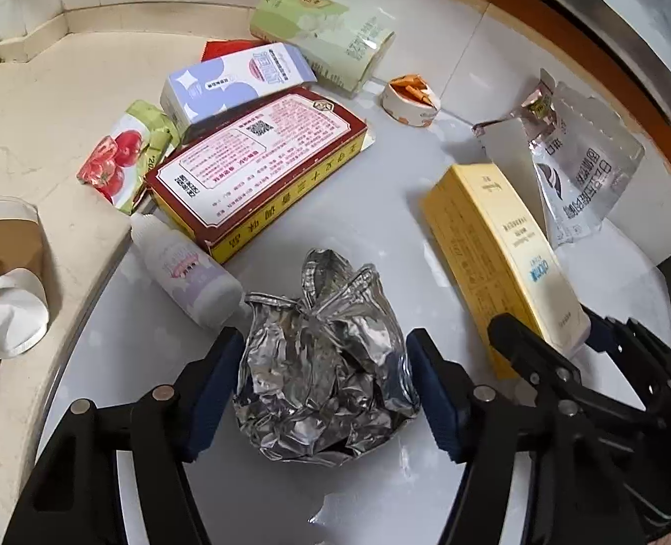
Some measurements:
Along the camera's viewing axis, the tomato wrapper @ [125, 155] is 4.9 inches out.
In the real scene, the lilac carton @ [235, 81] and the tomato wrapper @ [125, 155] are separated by 3.0 inches, point to point.
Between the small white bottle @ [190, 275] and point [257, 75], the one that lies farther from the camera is point [257, 75].
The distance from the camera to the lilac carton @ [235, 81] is 5.7 inches.
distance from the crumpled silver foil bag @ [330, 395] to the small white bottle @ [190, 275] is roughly 2.7 inches
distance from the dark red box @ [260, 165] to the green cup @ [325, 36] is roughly 4.8 inches
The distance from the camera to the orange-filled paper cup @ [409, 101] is 8.0 inches.
